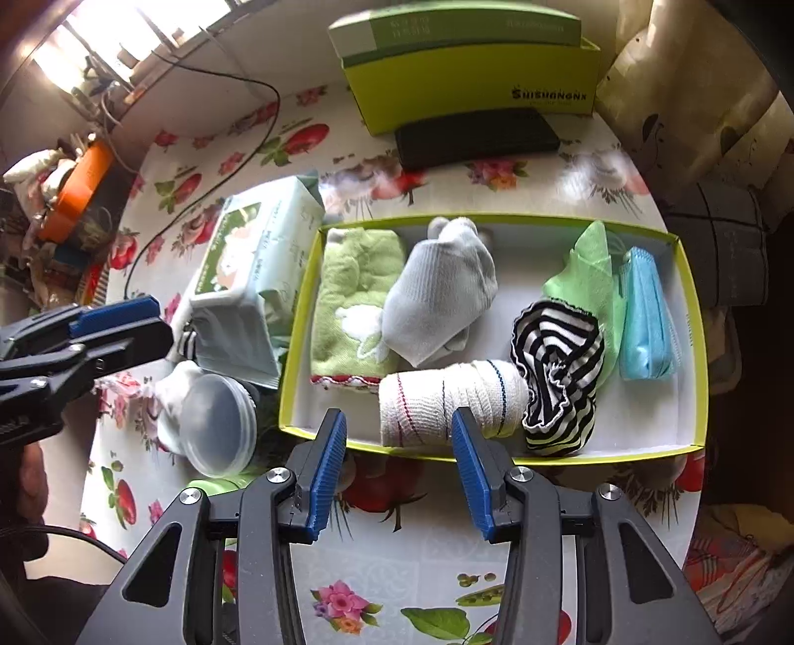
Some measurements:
> Any idea how wide the grey sock is? Tell me briefly.
Looks like 52 mm.
> Camera distance of the striped cloth @ (x=559, y=367)? Tell me briefly.
About 147 mm from the camera.
> Given the green towel and the rolled white bandage, return the one farther from the camera. Tell me briefly.
Farther: the green towel
> What distance is the blue mask from the camera at? Answer in a sentence.
It's roughly 141 mm from the lens.
> Looking at this photo, what's the depth of the light green cloth @ (x=591, y=278)? Tell me briefly.
155 mm, roughly.
> Give an estimate of the overall length of the grey sock. Tell me briefly.
Looks like 84 mm.
